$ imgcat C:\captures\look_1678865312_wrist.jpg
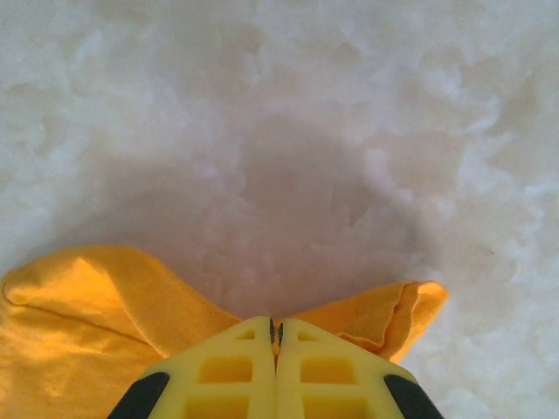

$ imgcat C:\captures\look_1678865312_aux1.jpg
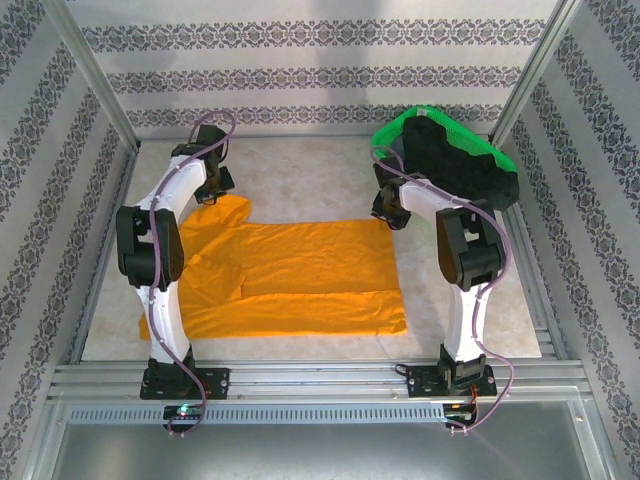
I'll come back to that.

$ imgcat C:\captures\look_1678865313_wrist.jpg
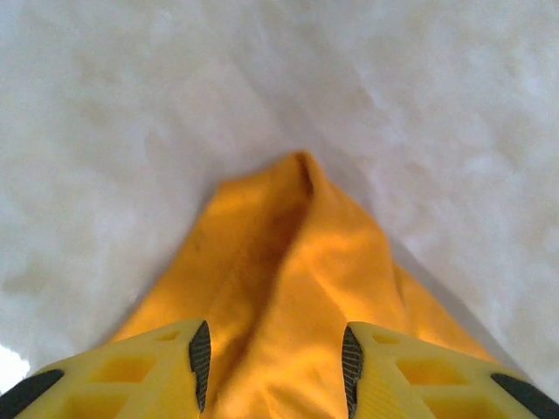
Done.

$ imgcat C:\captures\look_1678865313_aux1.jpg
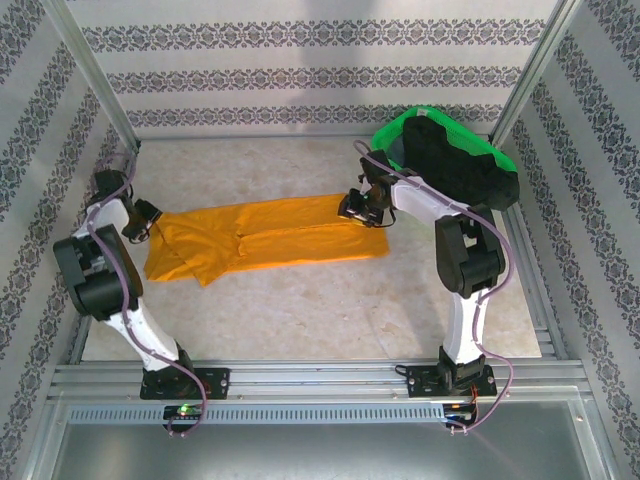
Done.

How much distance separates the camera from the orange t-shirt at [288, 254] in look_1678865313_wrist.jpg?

About 127 millimetres from the camera.

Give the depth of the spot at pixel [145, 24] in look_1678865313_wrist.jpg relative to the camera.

That's 122 millimetres.

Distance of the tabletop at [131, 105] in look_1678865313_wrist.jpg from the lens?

Depth: 124 millimetres.

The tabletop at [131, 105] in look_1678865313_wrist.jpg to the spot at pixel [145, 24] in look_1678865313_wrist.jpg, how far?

Around 29 millimetres, point to point.

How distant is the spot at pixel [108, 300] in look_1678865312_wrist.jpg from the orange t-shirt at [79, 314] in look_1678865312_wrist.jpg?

Roughly 19 millimetres in a straight line.

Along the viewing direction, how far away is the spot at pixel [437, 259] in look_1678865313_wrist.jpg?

It's 182 millimetres away.

